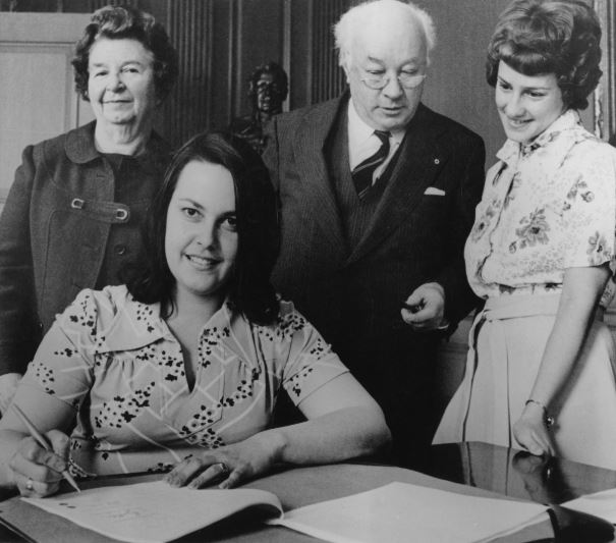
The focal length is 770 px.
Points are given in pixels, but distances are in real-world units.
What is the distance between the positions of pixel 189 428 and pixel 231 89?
29.5 inches

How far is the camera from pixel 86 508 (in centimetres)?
95

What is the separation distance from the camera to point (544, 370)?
4.98 ft

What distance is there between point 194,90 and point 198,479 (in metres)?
0.94

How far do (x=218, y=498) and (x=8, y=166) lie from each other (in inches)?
40.2

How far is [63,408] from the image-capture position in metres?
1.41

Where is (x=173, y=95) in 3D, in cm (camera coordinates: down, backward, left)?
(-39, -169, 30)

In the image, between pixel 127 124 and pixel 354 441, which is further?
pixel 127 124

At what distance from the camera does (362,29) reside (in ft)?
5.62

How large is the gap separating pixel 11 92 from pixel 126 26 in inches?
11.3

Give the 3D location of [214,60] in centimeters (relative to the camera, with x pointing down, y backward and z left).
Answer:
(-47, -171, 21)

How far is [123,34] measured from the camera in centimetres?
167

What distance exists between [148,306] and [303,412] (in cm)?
38

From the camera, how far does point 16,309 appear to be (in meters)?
1.64

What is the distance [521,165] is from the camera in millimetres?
1609

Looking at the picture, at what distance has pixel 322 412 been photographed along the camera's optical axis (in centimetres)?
147

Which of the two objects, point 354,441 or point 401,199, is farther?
point 401,199

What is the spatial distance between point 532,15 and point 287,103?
0.56m

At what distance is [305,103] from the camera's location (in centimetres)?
176

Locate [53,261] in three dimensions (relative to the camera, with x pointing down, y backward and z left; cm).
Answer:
(-2, -165, 55)
